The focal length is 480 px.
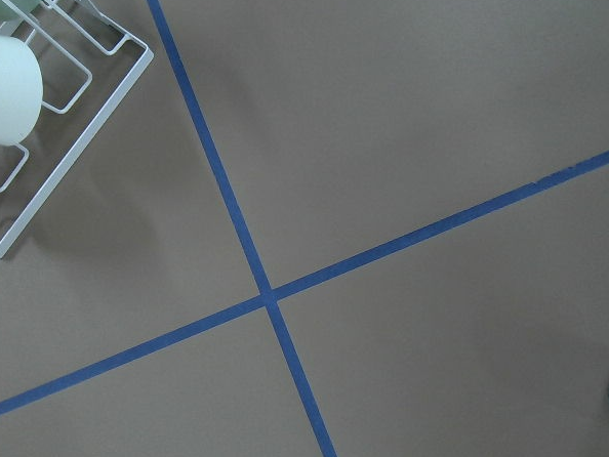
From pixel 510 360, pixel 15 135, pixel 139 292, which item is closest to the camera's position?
pixel 15 135

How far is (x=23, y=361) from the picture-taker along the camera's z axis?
395 mm

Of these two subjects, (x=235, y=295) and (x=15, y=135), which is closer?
(x=15, y=135)

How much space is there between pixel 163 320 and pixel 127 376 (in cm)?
5.4

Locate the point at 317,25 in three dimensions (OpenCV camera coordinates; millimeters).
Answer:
(11, -178, 420)

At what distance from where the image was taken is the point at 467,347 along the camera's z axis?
14.67 inches

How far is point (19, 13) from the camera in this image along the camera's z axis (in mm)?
340

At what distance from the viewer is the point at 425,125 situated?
400mm

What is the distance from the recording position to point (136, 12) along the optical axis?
433 mm

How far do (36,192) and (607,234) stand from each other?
47.6cm

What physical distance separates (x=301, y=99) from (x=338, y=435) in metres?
0.28

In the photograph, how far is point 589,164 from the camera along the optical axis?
1.266 feet

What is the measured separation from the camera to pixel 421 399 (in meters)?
0.37

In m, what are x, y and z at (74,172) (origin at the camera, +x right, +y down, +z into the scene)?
(-0.202, -0.049, 0.415)

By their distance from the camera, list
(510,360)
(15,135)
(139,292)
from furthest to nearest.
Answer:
(139,292), (510,360), (15,135)

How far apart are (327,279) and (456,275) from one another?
103mm

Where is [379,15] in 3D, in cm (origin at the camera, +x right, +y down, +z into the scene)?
(6.5, -18.5, 41.7)

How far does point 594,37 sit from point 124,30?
1.316 ft

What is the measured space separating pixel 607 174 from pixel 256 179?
0.930ft

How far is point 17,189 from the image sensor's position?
1.365 ft

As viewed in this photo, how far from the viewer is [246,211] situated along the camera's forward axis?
1.313 feet

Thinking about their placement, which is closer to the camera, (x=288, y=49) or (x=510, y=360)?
(x=510, y=360)

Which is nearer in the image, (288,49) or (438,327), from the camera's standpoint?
(438,327)
